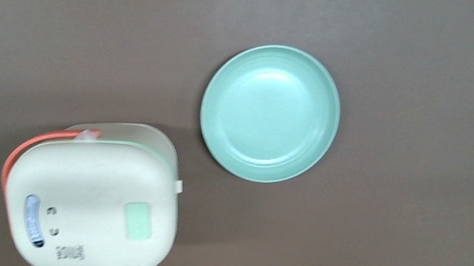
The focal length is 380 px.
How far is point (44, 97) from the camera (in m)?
0.56
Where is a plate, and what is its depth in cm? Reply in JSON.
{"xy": [271, 107], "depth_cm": 56.8}
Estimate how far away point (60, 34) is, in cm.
53.6
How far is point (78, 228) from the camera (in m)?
0.42
